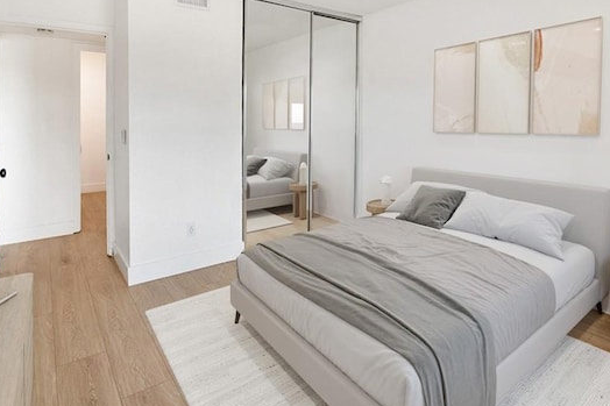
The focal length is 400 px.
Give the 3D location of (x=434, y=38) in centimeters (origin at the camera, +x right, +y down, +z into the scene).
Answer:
(124, -156, 374)

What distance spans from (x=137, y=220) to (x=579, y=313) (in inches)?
129

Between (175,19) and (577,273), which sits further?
(175,19)

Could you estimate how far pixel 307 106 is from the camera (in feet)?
14.6

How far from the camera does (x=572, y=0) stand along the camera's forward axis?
2.75 metres

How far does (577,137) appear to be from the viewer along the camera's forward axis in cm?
282

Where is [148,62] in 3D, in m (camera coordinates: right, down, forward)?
(-1.26, -1.14, 3.27)

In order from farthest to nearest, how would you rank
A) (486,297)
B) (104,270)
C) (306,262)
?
(104,270)
(306,262)
(486,297)

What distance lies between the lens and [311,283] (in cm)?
210

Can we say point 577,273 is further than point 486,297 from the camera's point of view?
Yes

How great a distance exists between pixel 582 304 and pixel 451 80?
2.13 metres

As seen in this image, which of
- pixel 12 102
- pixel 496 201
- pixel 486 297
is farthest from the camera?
pixel 12 102

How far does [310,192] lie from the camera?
15.4ft

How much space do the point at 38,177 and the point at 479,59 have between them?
4.79 meters

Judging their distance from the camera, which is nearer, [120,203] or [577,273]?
[577,273]

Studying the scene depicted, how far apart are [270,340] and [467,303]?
1.05 m

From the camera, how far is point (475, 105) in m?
3.43

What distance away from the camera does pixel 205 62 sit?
3.55 meters

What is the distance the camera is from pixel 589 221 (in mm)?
2688

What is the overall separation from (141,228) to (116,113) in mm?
1149

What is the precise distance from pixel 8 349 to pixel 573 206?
3254 mm

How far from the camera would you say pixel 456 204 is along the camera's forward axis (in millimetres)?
3107

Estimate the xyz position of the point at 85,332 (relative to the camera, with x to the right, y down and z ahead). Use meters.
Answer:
(-1.40, 0.83, 2.67)
